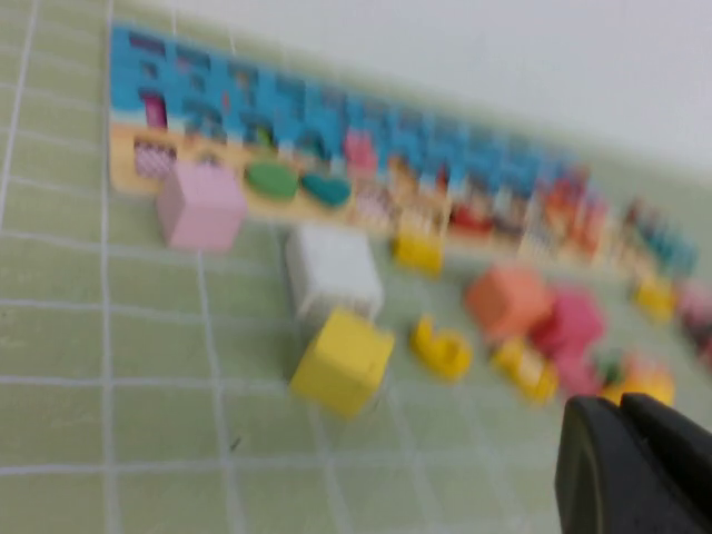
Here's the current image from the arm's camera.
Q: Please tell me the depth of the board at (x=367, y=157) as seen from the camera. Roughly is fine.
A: about 509mm
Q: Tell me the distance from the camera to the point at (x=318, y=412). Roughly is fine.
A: about 335mm
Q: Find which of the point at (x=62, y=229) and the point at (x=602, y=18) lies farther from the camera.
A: the point at (x=602, y=18)
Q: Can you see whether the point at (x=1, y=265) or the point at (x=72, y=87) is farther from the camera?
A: the point at (x=72, y=87)
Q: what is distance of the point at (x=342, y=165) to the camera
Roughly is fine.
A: about 496mm
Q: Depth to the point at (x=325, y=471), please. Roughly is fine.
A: about 315mm
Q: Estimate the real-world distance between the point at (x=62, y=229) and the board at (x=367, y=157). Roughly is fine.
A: about 238mm
